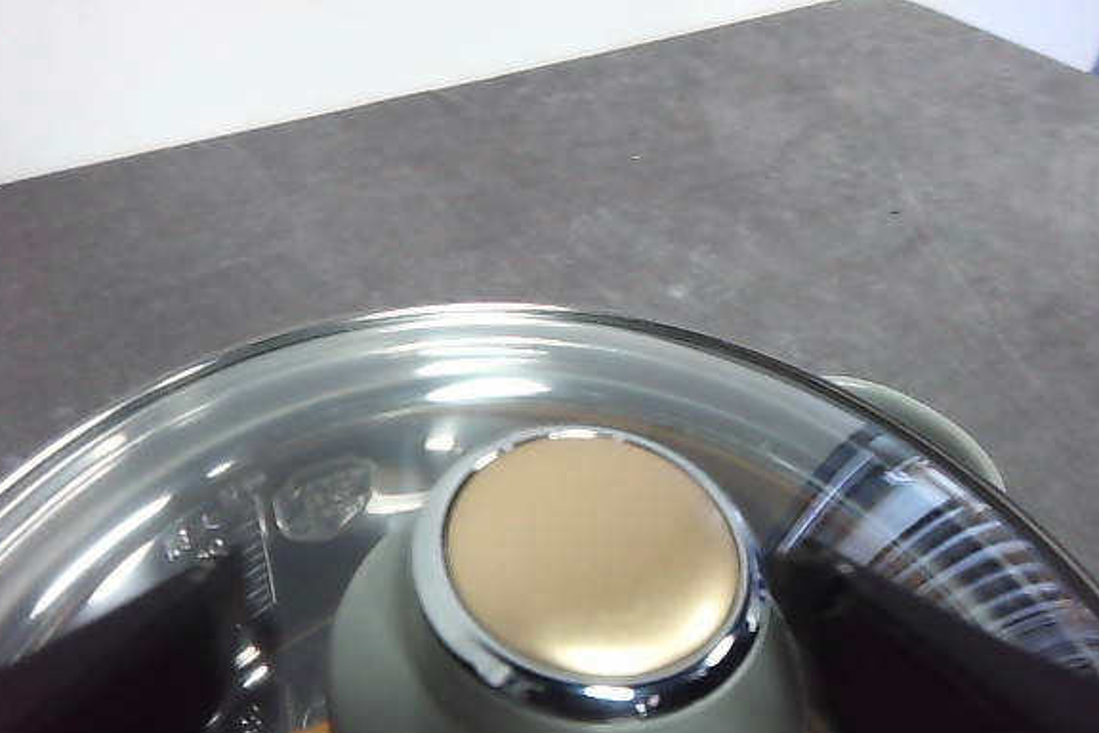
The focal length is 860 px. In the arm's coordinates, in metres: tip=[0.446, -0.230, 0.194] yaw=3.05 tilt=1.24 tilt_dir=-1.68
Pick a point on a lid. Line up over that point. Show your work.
Lid: at (300, 447)
Where the gripper would land: (519, 571)
Error right in the image ≈ -0.053 m
Error up in the image ≈ 0.072 m
Image right, in the arm's axes = (cos(yaw), sin(yaw)) = (cos(3.05), sin(3.05)) = (-0.996, 0.091)
Image up, in the arm's axes = (-sin(yaw), cos(yaw)) = (-0.091, -0.996)
Move = error right × image right + error up × image up = -0.053 × (-0.996, 0.091) + 0.072 × (-0.091, -0.996) = (0.046, -0.077) m
Target = tip + move = (0.446, -0.230) + (0.046, -0.077) = (0.492, -0.307) m
Length of the move = √(0.046² + (-0.077)²) = 0.090 m
Lined up already (within 0.02 m)? 0.090 ≥ 0.02, so no
